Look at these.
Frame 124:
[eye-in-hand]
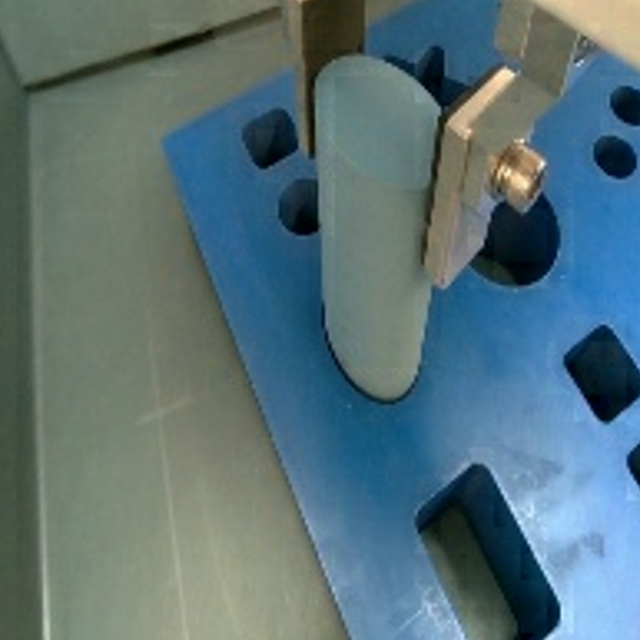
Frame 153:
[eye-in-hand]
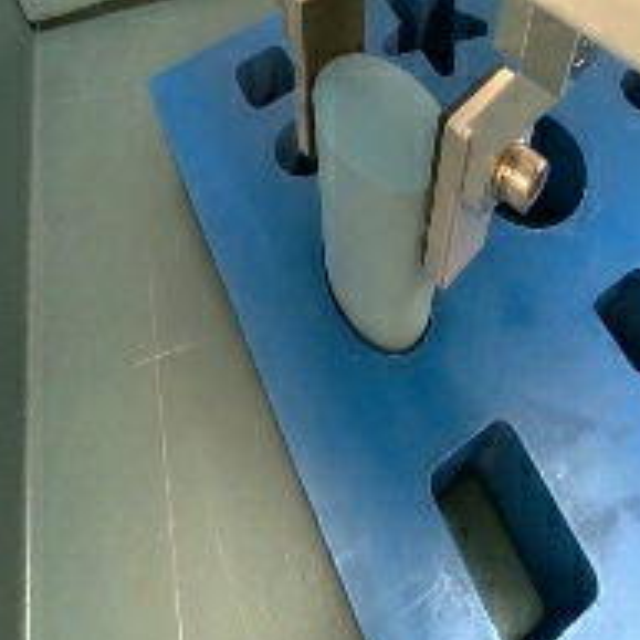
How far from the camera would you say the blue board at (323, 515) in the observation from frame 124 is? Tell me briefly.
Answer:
Maybe 0.175 meters.
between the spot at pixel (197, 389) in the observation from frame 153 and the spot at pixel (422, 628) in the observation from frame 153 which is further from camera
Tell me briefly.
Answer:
The spot at pixel (197, 389) in the observation from frame 153 is further.
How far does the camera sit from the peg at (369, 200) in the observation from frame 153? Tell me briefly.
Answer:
Looks like 0.124 meters.
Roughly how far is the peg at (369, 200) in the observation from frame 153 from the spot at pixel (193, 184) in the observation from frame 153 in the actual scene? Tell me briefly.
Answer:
approx 0.097 meters
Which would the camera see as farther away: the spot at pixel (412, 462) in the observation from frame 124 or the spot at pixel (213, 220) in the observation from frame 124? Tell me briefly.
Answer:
The farther one is the spot at pixel (213, 220) in the observation from frame 124.
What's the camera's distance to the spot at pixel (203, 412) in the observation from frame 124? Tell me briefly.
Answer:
It's roughly 0.244 meters from the lens.
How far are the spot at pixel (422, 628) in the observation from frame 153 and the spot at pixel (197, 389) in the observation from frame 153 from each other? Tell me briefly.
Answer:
About 0.122 meters.
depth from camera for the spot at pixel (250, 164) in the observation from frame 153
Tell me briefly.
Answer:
Looks like 0.199 meters.
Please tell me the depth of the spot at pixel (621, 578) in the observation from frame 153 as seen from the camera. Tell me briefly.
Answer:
Maybe 0.137 meters.
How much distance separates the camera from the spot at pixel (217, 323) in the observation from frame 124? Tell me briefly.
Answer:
Maybe 0.261 meters.
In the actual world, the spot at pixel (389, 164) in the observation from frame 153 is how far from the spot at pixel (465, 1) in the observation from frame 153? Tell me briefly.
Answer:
Somewhere around 0.135 meters.
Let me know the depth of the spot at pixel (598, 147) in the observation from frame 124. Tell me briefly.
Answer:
About 0.225 meters from the camera.
